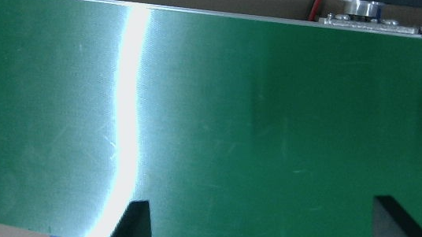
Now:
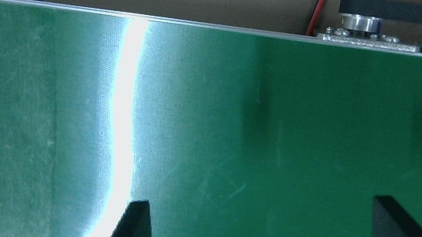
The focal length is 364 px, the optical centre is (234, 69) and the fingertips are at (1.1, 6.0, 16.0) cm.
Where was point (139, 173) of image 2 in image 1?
[144, 168]
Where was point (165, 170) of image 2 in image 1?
[170, 165]
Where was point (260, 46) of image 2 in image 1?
[262, 32]
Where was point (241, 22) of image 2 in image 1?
[243, 10]
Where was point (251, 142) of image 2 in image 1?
[257, 132]
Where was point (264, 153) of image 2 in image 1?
[271, 146]
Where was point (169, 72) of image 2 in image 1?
[173, 61]
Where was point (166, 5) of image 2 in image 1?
out of view
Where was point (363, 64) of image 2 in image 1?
[363, 47]
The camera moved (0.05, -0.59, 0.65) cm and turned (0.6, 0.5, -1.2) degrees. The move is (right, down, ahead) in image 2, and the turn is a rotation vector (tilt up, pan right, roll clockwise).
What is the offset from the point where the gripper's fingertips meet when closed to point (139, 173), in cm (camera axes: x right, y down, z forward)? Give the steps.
In image 1: (144, 168)
Lens distortion: small
Corrected for the turn = (144, 168) rotated by (-0.6, -0.5, 1.2) degrees = (138, 170)
Parallax in y = 170 - 173 = -3 px, too small to triangulate
Depth ~ 20.9 cm
Right of the camera = (x - centre x) * depth / focal length = (139 - 234) * 20.9 / 364 = -5.5 cm
Down from the camera = (y - centre y) * depth / focal length = (173 - 69) * 20.9 / 364 = 6.0 cm
From the fingertips = (right, down, depth) - fingertips = (-5.5, 6.0, 20.9) - (1.1, 6.0, 16.0) = (-6.6, 0.0, 4.9) cm
Between the fingers? no
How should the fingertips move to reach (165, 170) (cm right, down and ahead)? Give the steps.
In image 1: (170, 165)
Lens distortion: small
Corrected for the turn = (170, 165) rotated by (-0.6, -0.5, 1.2) degrees = (164, 168)
Parallax in y = 168 - 170 = -2 px, too small to triangulate
Depth ~ 20.7 cm
Right of the camera = (x - centre x) * depth / focal length = (165 - 234) * 20.7 / 364 = -3.9 cm
Down from the camera = (y - centre y) * depth / focal length = (170 - 69) * 20.7 / 364 = 5.7 cm
From the fingertips = (right, down, depth) - fingertips = (-3.9, 5.7, 20.7) - (1.1, 6.0, 16.0) = (-5.0, -0.3, 4.7) cm
Between the fingers? no
